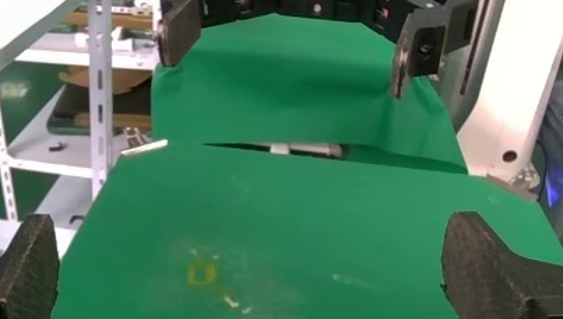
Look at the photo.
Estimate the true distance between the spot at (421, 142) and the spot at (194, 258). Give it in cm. Around 85.0 cm
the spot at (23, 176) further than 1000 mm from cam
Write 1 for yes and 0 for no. 1
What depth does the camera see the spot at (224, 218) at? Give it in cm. Around 77.5 cm
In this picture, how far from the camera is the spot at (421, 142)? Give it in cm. Around 143.0 cm
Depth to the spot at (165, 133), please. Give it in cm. Around 148.5 cm
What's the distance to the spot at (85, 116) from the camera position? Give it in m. Around 1.937 m
